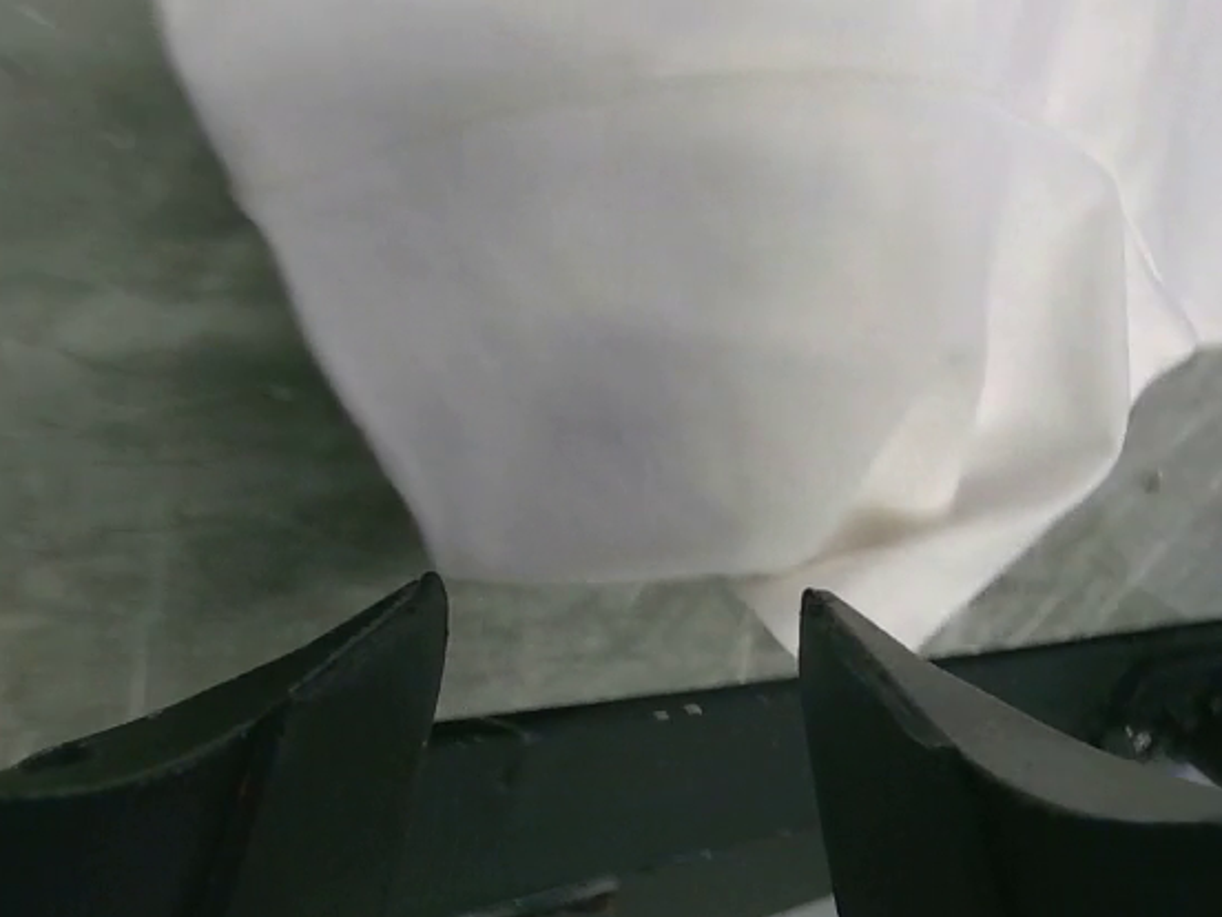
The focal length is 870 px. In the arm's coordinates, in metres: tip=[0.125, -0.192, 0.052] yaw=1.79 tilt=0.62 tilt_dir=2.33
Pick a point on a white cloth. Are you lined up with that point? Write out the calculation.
White cloth: pixel (773, 273)
Going straight down, the gripper lands at: (530, 498)
Gap right in the image ~ 0.059 m
Gap up in the image ~ 0.037 m
Image right, in the arm's axes = (cos(yaw), sin(yaw)) = (cos(1.79), sin(1.79)) = (-0.217, 0.976)
Image up, in the arm's axes = (-sin(yaw), cos(yaw)) = (-0.976, -0.217)
Move = gap right * image right + gap up * image up = 0.059 * (-0.217, 0.976) + 0.037 * (-0.976, -0.217) = (-0.049, 0.050) m
Target = tip + move = (0.125, -0.192) + (-0.049, 0.050) = (0.076, -0.142) m
Distance to move = sqrt((-0.049)**2 + 0.050**2) = 0.070 m
Lined up (within 0.02 m)? 0.070 >= 0.02, so no
